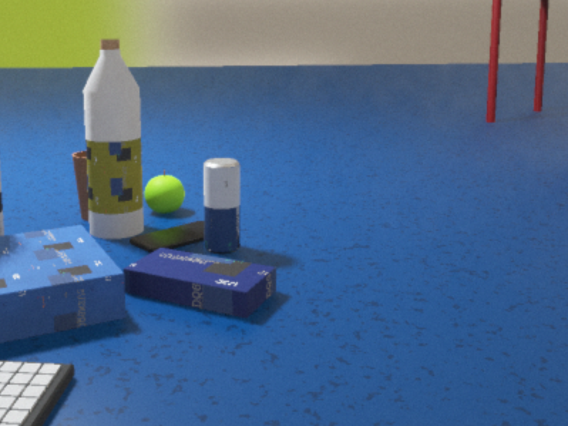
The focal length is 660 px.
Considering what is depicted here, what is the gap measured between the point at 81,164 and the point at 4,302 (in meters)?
0.435

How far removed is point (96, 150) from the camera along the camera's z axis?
3.253 feet

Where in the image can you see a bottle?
(113, 147)

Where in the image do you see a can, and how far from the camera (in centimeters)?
[222, 205], 94.8 centimeters

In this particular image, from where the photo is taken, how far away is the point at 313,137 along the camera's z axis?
76.73 inches

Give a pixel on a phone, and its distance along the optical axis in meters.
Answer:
(171, 237), 1.016 meters

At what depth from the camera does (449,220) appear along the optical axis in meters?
1.159

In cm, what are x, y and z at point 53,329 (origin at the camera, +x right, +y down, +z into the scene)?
(-25.3, 12.7, 71.9)

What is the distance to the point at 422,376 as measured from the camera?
663 mm

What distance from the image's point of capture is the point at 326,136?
77.73 inches

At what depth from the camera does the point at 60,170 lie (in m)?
1.493

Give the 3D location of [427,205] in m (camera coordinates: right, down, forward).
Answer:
(0.260, -0.017, 1.243)

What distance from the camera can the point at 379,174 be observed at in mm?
1486

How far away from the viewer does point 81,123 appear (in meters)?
2.207
